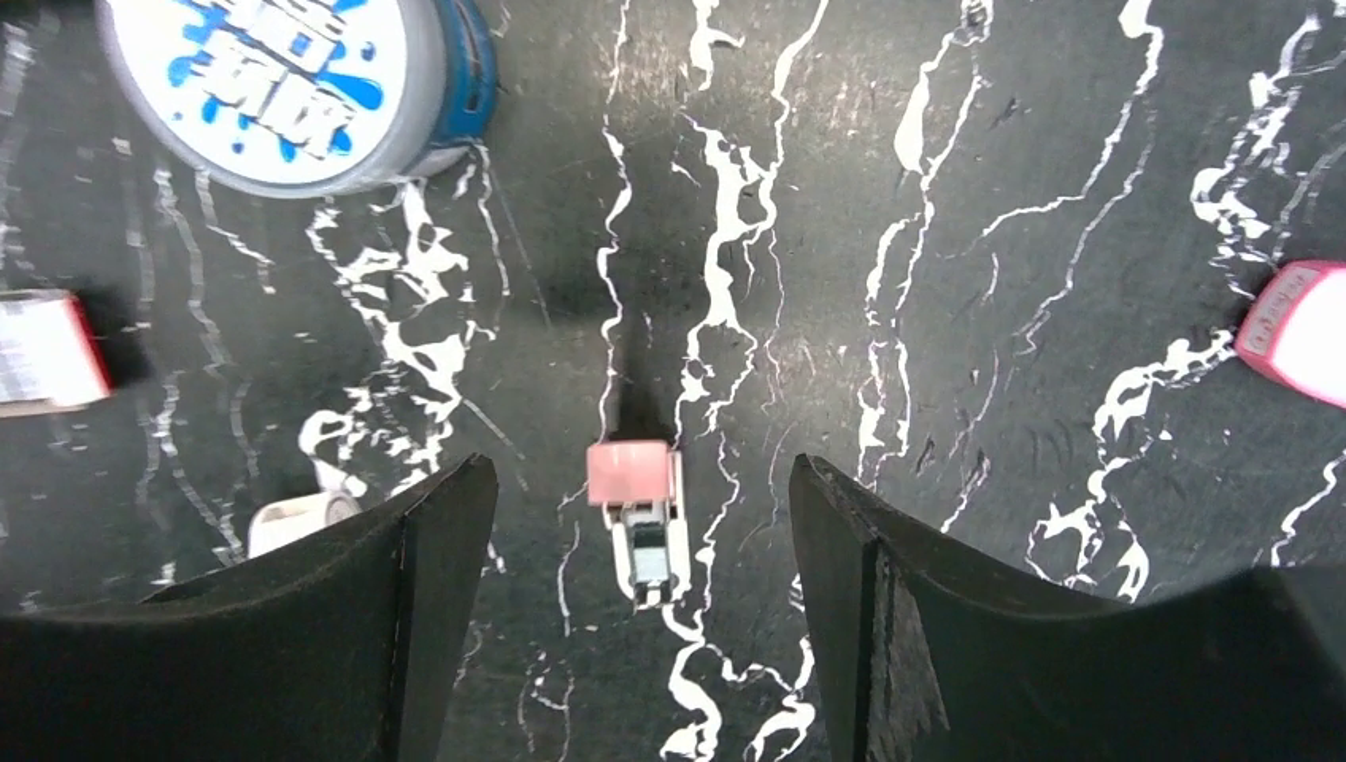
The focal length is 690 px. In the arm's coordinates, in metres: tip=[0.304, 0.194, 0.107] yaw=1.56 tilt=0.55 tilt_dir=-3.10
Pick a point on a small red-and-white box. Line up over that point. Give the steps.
Small red-and-white box: at (1288, 342)
Where the gripper would land: (657, 351)
Gap right in the picture ≈ 0.204 m
Gap up in the picture ≈ 0.008 m
Picture right, in the arm's axes = (cos(yaw), sin(yaw)) = (cos(1.56), sin(1.56)) = (0.011, 1.000)
Picture up, in the arm's axes = (-sin(yaw), cos(yaw)) = (-1.000, 0.011)
Move = gap right × picture right + gap up × picture up = 0.204 × (0.011, 1.000) + 0.008 × (-1.000, 0.011) = (-0.006, 0.204) m
New position = tip + move = (0.304, 0.194) + (-0.006, 0.204) = (0.298, 0.398) m
Distance to move = √((-0.006)² + 0.204²) = 0.204 m
Lined up to begin with (within 0.02 m)? 0.204 ≥ 0.02, so no
